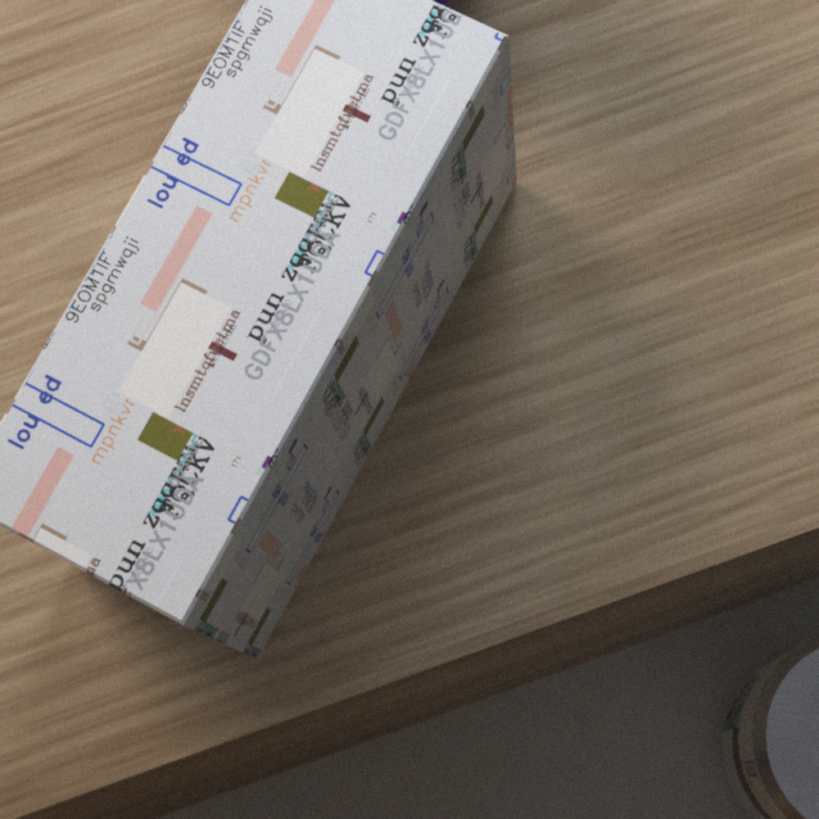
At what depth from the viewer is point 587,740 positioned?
0.679 meters

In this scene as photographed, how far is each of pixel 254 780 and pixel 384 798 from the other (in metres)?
0.052

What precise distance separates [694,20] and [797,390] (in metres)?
0.115

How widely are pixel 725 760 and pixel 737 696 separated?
2.5 cm

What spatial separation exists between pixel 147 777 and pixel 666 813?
0.824 feet

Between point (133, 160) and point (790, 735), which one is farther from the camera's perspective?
point (790, 735)

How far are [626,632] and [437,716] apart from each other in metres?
0.111

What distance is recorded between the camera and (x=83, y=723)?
1.578 ft

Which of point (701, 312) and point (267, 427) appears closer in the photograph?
point (267, 427)

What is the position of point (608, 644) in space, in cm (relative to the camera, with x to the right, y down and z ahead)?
(7.3, 8.6, 63.4)

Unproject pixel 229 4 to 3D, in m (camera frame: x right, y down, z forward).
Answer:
(-0.054, -0.123, 0.524)

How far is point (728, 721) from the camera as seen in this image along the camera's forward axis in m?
0.656

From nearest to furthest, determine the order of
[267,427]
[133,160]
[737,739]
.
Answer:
[267,427] → [133,160] → [737,739]

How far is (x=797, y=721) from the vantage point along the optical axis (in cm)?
56.7

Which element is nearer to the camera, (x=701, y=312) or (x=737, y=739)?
(x=701, y=312)

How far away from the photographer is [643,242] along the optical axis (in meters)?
0.498

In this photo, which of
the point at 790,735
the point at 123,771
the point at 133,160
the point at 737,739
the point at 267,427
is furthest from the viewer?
the point at 737,739

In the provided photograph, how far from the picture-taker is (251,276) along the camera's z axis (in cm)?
39.9

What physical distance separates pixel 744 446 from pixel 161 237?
17.8 centimetres

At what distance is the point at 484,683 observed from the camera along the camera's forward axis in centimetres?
60.3

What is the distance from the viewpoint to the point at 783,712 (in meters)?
0.568

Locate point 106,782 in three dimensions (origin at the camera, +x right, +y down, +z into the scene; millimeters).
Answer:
(-83, 103, 477)

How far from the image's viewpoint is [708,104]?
1.659 ft
